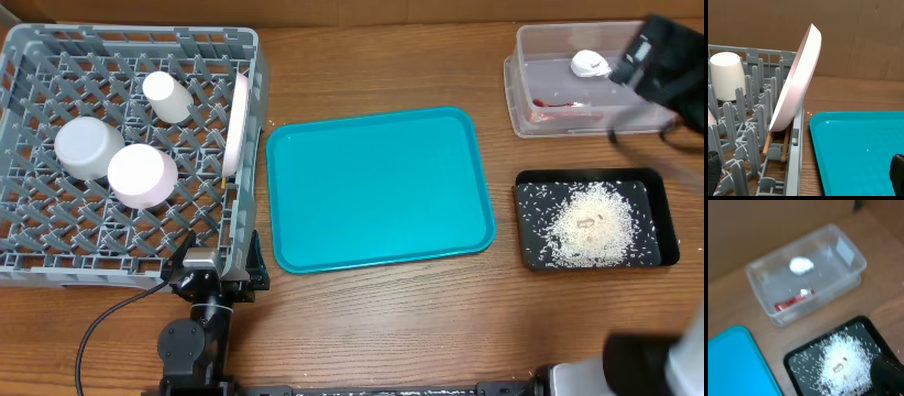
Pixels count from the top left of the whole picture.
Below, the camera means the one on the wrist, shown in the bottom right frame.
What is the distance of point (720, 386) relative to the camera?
0.49 meters

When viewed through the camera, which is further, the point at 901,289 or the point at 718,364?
the point at 901,289

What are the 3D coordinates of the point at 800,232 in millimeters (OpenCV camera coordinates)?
(-21, -249, 670)

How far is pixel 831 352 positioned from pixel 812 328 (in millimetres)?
88

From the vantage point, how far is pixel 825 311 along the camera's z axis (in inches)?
22.63

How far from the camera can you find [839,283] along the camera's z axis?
0.51 meters

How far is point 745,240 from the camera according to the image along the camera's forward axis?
0.56m

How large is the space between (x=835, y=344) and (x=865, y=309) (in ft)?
0.49

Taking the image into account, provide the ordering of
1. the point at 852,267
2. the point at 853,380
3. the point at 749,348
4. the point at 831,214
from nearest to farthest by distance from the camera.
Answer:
1. the point at 853,380
2. the point at 749,348
3. the point at 852,267
4. the point at 831,214

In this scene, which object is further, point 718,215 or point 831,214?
point 831,214

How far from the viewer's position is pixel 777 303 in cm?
58.7

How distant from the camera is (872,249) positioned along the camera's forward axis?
66.3 centimetres

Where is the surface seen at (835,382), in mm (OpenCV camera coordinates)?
(79, 230, 490)

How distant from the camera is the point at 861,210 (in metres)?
0.74

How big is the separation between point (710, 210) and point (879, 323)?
0.57 meters

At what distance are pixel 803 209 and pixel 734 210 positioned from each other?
23.4 cm

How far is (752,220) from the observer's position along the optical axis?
1.688 feet
